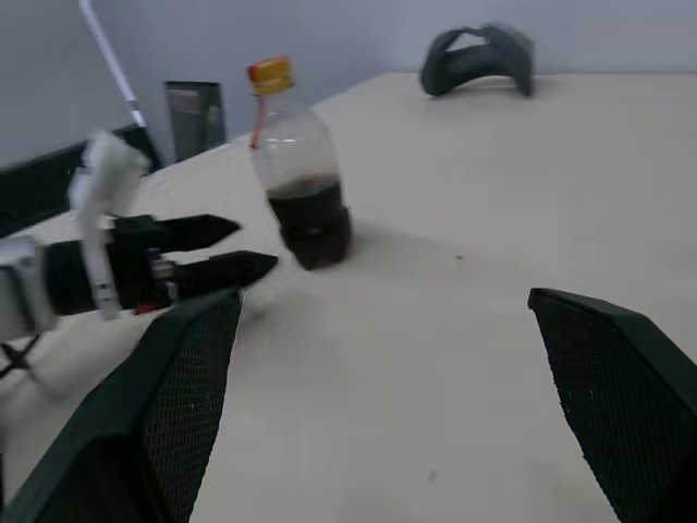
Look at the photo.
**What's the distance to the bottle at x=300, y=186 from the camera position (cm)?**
30.5 centimeters

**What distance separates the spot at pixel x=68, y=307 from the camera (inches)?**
10.1 inches

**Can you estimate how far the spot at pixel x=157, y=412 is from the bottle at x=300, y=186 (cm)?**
25.6 centimeters

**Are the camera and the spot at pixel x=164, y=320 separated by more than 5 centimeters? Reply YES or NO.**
YES

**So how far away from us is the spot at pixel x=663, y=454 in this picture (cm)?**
6.1 centimeters

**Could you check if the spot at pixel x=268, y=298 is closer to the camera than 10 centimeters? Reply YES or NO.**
NO

